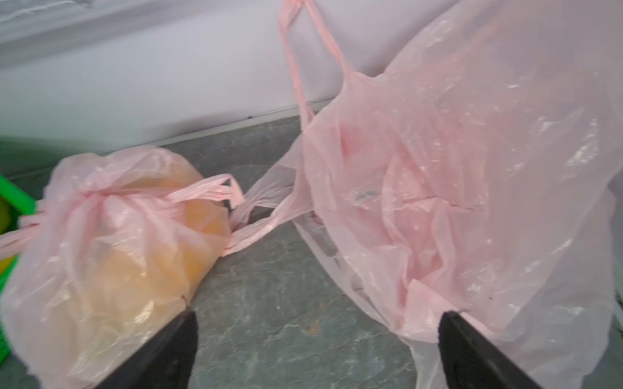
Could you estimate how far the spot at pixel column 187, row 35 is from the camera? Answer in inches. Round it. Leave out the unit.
13
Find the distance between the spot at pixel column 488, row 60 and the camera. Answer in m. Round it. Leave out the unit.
0.25
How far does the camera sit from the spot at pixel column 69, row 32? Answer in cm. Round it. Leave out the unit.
31
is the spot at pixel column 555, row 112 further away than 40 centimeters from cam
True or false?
False.
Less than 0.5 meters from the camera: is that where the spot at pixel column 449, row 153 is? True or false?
True.
